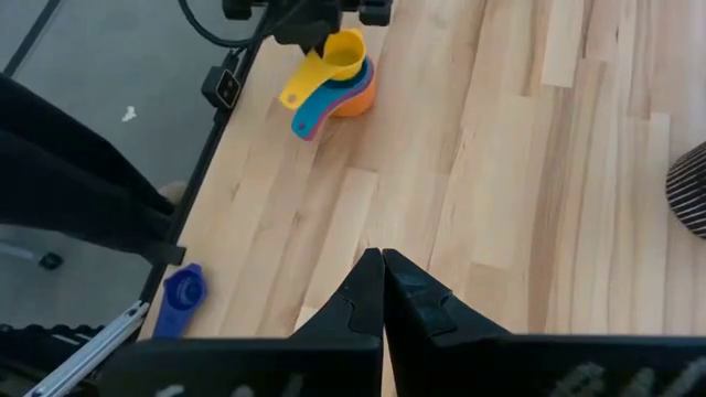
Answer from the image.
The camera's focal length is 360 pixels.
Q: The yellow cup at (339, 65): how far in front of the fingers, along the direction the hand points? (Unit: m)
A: Approx. 0.395 m.
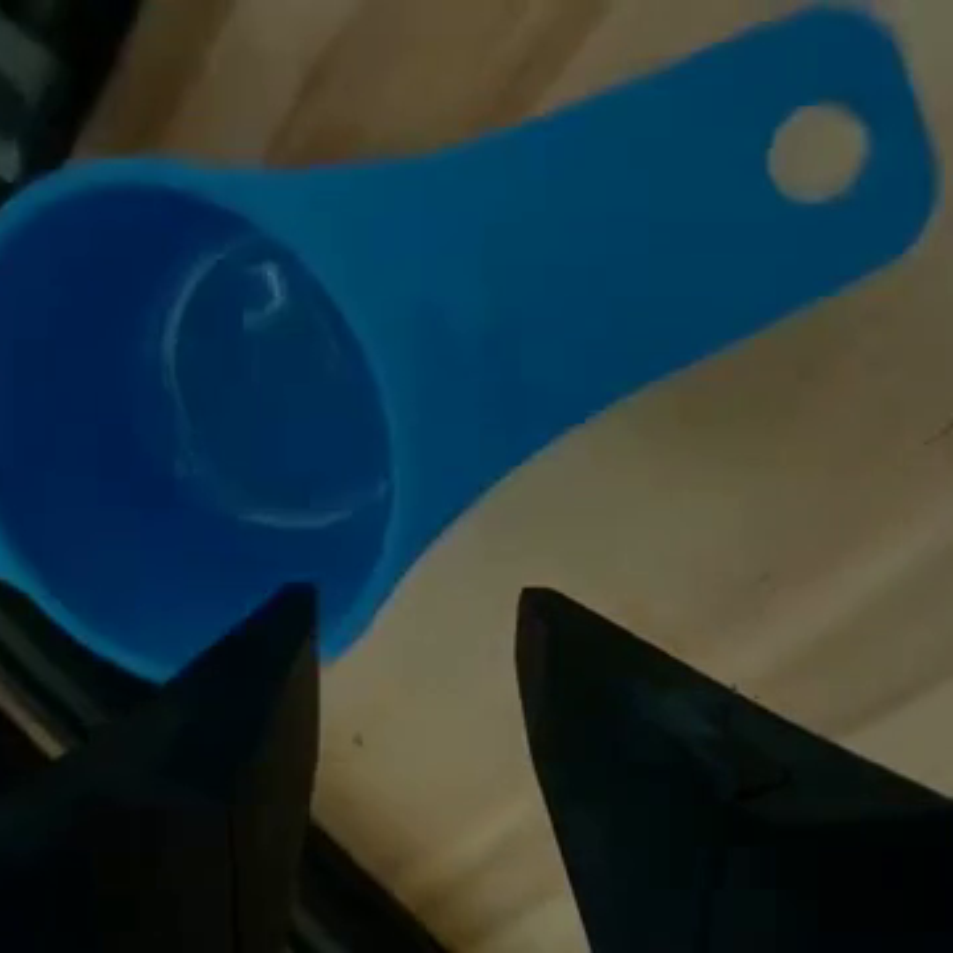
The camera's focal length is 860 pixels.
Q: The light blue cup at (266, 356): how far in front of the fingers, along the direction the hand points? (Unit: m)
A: Approx. 0.061 m.
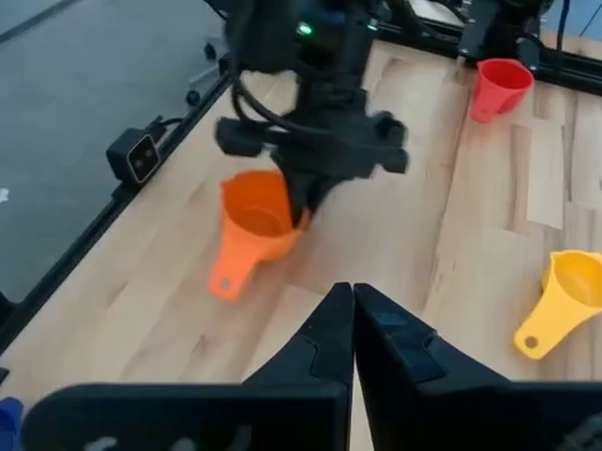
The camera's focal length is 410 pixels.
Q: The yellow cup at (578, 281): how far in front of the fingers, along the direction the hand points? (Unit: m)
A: Approx. 0.274 m.
